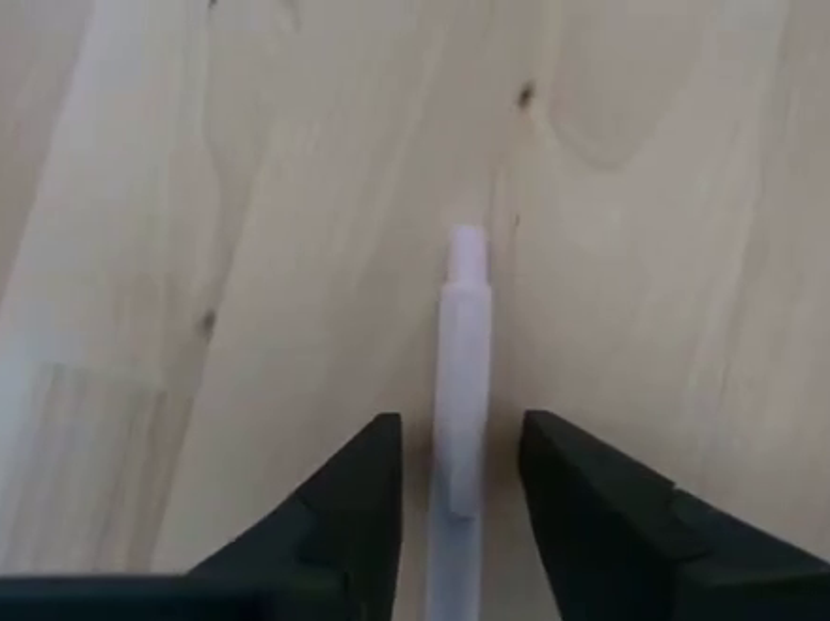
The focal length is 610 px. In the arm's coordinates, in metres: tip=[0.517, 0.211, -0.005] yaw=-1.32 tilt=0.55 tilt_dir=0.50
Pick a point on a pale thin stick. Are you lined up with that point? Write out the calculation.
Pale thin stick: at (463, 369)
Going straight down, the gripper lands at: (474, 443)
Offset right in the picture ≈ -0.001 m
Offset up in the picture ≈ 0.013 m
Picture right, in the arm's axes = (cos(yaw), sin(yaw)) = (cos(-1.32), sin(-1.32)) = (0.248, -0.969)
Picture up, in the arm's axes = (-sin(yaw), cos(yaw)) = (0.969, 0.248)
Move = offset right × picture right + offset up × picture up = -0.001 × (0.248, -0.969) + 0.013 × (0.969, 0.248) = (0.012, 0.004) m
Goal = tip + move = (0.517, 0.211) + (0.012, 0.004) = (0.529, 0.215) m
Distance to move = √(0.012² + 0.004²) = 0.013 m
Lined up (within 0.02 m)? 0.013 < 0.02, so yes
